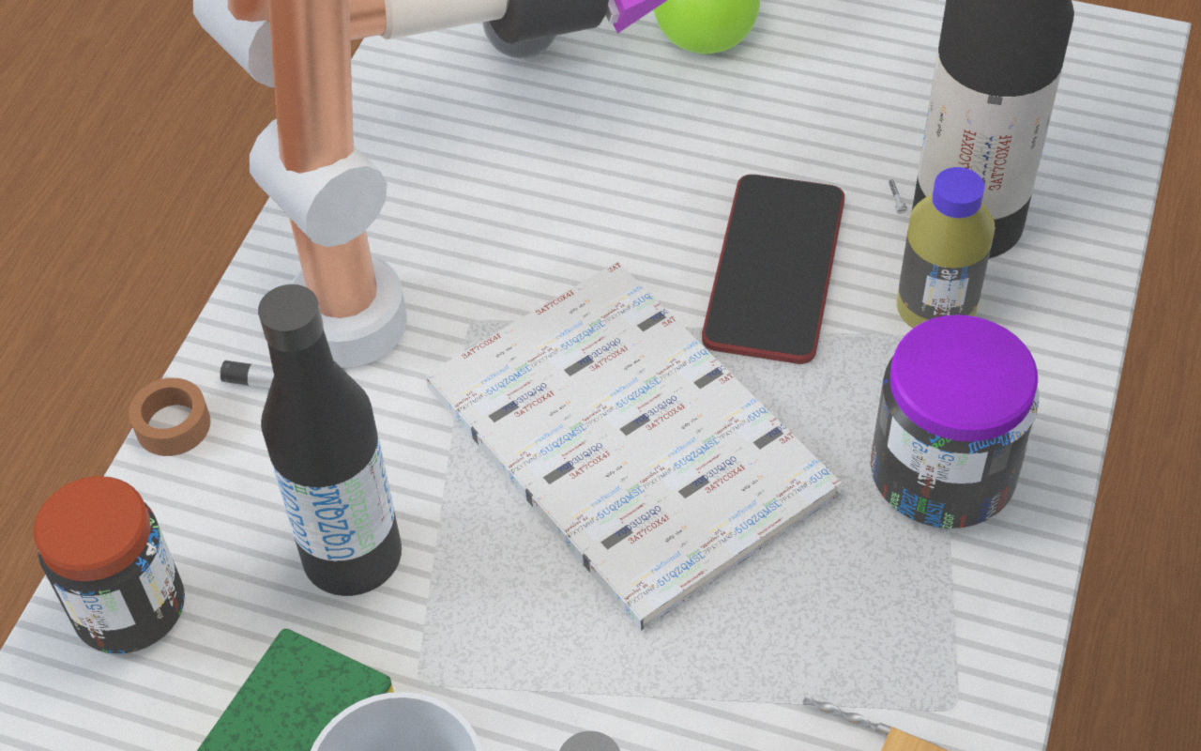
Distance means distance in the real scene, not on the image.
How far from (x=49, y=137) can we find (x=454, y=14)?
131.6 centimetres

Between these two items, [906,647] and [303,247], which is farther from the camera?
[303,247]

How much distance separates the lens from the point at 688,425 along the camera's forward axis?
1112mm

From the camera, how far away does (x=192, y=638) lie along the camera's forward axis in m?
1.047

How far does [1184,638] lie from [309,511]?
111.1 centimetres

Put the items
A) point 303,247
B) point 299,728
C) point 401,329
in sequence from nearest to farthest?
point 299,728
point 303,247
point 401,329

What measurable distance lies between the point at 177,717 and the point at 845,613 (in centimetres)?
38.5

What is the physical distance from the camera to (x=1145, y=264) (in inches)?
82.34

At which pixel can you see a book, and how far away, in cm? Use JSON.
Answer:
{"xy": [632, 442], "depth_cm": 110.6}

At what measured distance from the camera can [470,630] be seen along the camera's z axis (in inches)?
41.15

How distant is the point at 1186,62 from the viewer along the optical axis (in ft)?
7.516

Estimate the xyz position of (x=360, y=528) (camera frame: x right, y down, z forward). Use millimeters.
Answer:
(-134, 85, 1011)

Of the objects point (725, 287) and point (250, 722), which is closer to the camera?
point (250, 722)

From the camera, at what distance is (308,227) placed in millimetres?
1047

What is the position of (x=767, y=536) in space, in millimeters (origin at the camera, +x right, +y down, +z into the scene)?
(99, 95, 1072)

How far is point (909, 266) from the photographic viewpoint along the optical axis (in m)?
1.136

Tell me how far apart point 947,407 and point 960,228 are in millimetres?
144

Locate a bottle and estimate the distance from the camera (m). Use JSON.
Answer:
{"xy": [326, 452], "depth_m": 0.949}

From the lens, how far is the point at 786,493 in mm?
1080
